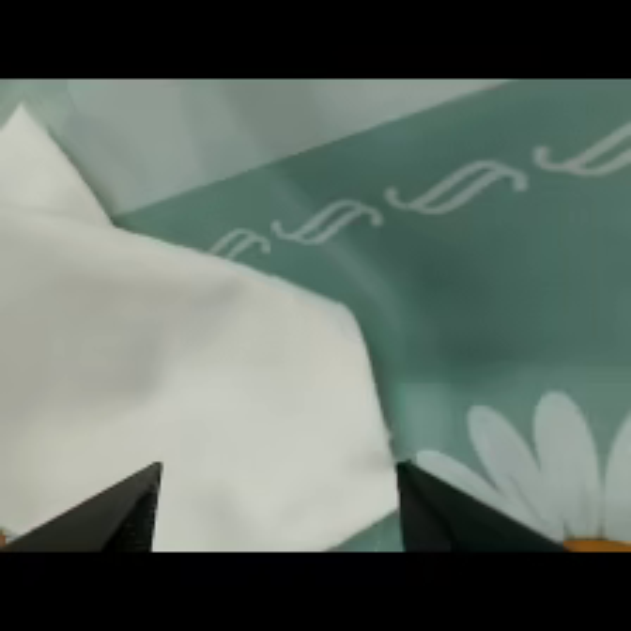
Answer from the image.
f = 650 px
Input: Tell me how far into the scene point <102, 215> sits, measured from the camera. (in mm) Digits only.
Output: 230
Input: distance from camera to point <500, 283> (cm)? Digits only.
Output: 16.7
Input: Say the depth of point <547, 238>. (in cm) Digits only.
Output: 15.7
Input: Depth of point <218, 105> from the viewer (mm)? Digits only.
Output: 188
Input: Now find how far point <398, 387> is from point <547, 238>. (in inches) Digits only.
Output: 2.5
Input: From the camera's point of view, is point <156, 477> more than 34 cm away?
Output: No.
